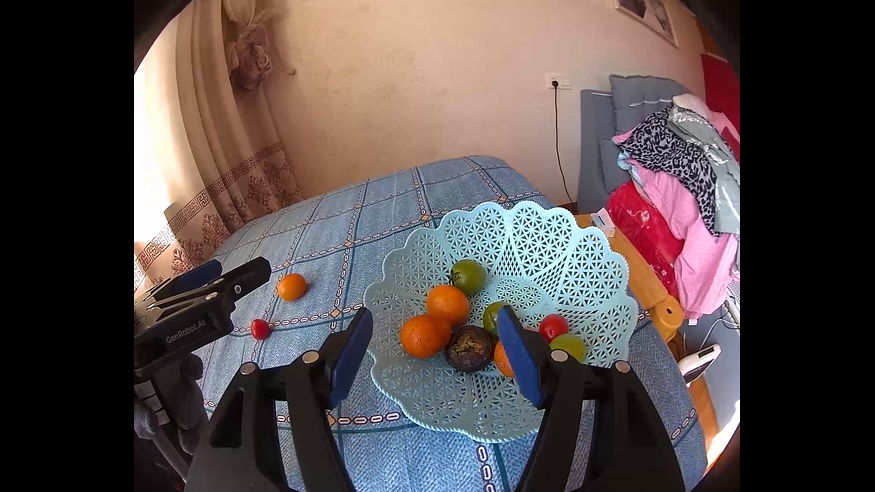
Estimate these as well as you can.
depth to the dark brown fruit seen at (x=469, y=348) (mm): 158
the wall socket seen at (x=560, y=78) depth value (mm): 898
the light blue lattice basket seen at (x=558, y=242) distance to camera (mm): 204
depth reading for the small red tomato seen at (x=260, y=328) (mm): 220
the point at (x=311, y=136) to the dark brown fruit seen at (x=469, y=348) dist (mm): 1222
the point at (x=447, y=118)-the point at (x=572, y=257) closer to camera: point at (x=572, y=257)
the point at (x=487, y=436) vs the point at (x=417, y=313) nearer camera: point at (x=487, y=436)
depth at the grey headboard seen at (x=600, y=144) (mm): 976
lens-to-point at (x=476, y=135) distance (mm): 1093
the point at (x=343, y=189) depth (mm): 550
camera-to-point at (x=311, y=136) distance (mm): 963
